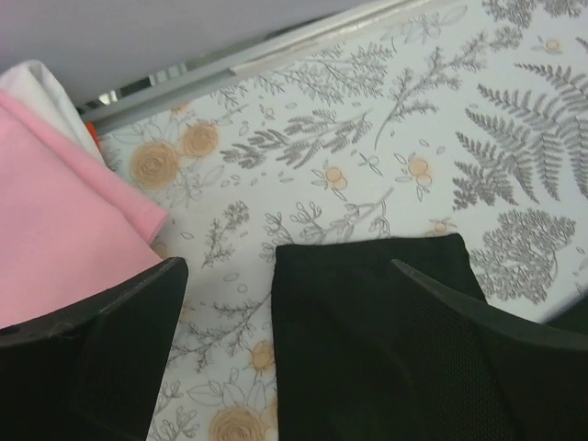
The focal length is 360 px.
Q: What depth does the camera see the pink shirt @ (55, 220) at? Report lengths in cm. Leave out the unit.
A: 19.7
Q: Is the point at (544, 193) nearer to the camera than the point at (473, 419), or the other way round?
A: point at (473, 419)
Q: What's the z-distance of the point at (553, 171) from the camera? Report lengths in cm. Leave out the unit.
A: 23.4
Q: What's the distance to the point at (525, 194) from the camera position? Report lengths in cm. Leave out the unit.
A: 23.5
